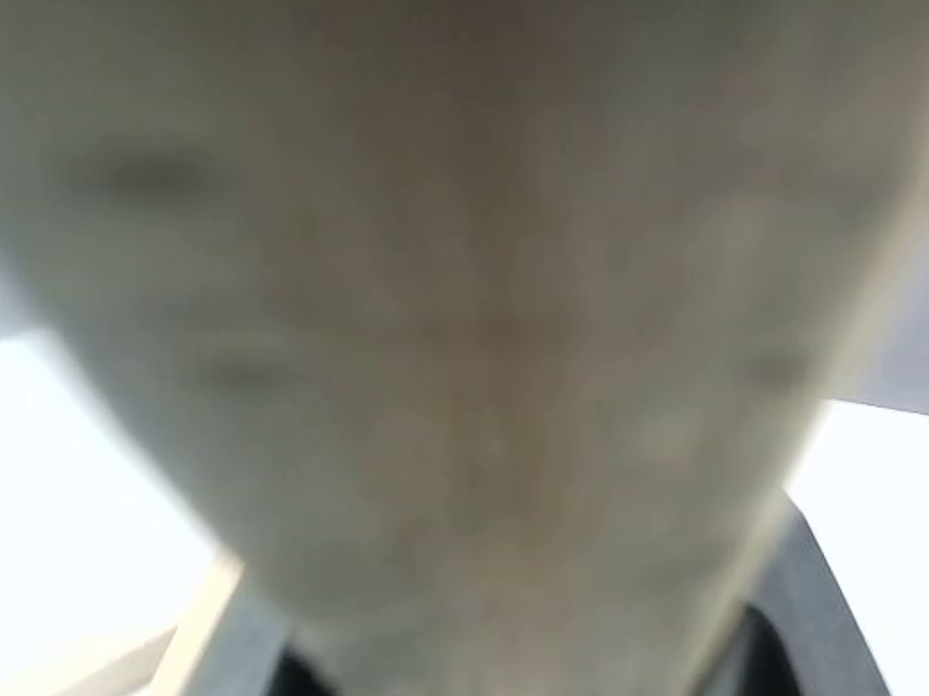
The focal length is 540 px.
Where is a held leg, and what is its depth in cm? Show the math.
Location: (493, 266)
Edges: (20, 284), (888, 284)
Span in the image = 888 − 20 = 868 px
Physical span ≈ 7.3 cm
Distance = focal length × physical span ÷ span in the image = 540 × 7.3 ÷ 868 = 4.5 cm
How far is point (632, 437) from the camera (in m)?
0.049
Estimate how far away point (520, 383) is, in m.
0.047
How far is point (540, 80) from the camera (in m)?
0.040
